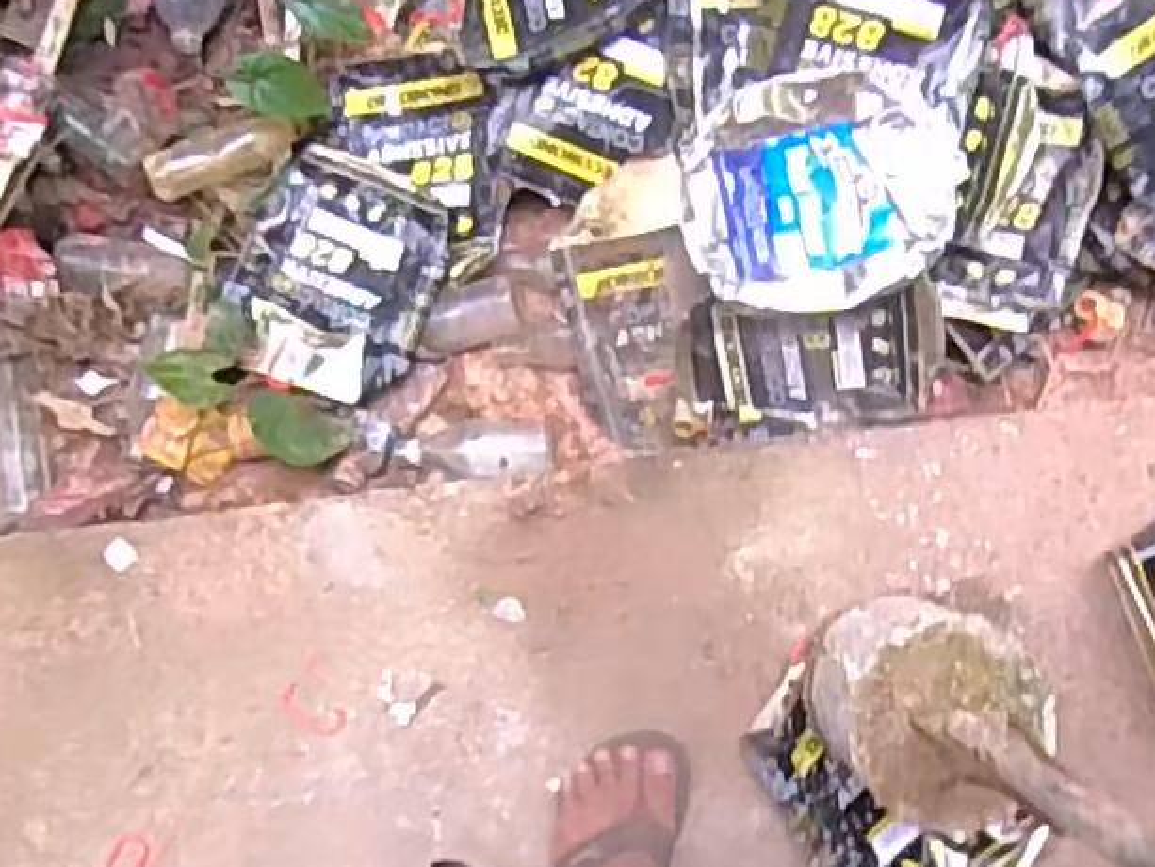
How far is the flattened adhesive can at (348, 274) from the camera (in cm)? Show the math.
Endpoints: (380, 169), (291, 389)
True size ≈ 25.7 cm
Size in the image = √((380 − 291)² + (389 − 169)²) = 237 px
Focal length ≈ 1250 px
Depth = focal length × true size ÷ size in the image = 1250 × 25.7 ÷ 237 = 135.5 cm
